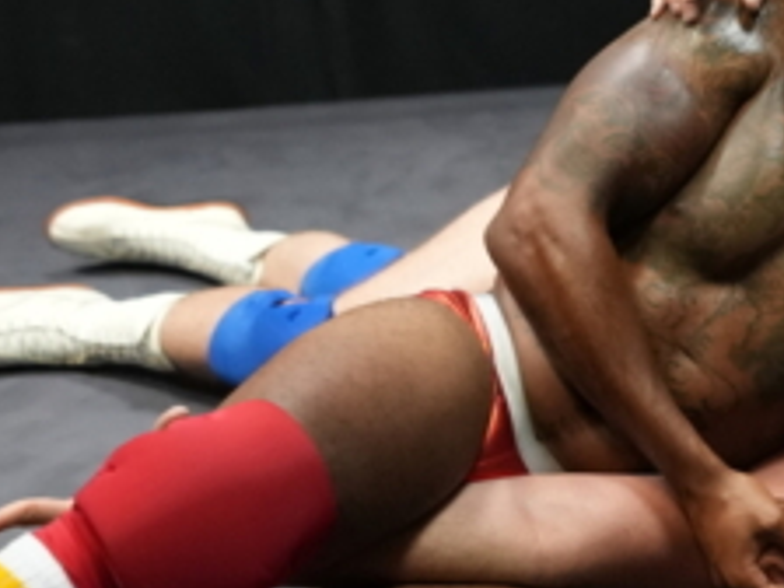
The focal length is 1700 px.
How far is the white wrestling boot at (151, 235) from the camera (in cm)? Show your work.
Opposite edges: (54, 212), (267, 252)
Actual size ≈ 30.5 cm
Apparent size = √((267 − 54)² + (252 − 212)²) = 217 px
Distance from the camera = focal length × actual size / apparent size = 1700 × 30.5 / 217 = 238.9 cm
